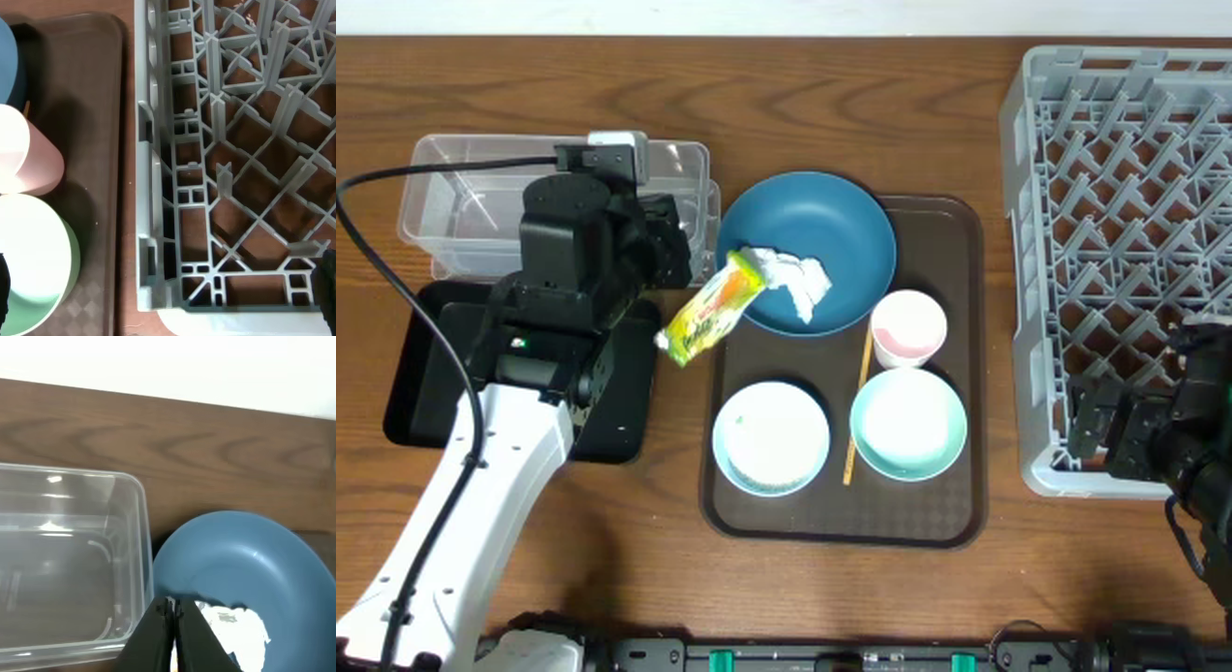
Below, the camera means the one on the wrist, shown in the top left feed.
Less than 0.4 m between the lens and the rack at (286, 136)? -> yep
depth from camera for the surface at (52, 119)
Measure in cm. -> I'd say 35.2 cm.
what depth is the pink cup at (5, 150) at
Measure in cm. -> Around 29.2 cm.
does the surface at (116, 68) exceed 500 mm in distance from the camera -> nope
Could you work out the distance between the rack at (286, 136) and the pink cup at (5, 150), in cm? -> The distance is about 26.3 cm.
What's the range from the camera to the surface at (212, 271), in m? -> 0.266 m or so.
